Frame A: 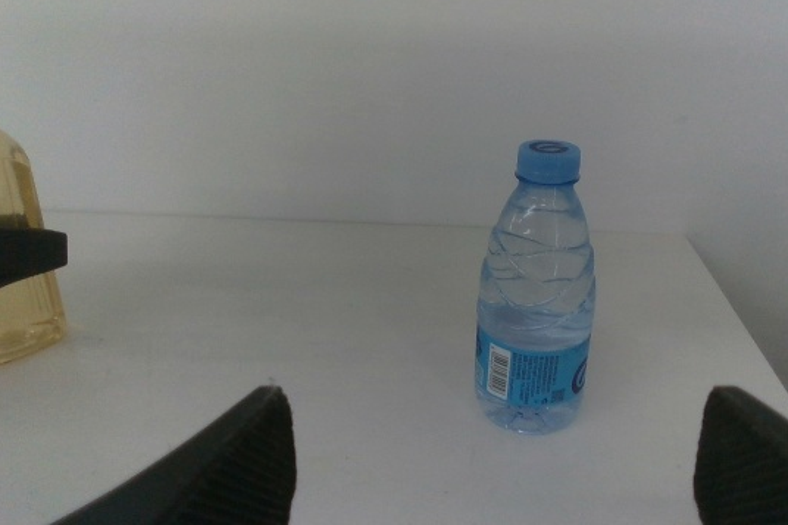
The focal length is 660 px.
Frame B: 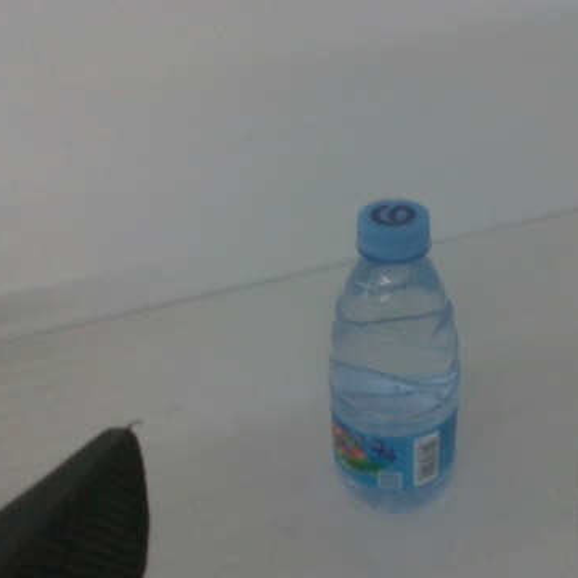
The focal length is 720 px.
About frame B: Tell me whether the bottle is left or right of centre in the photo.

Right

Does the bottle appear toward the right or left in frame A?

Right

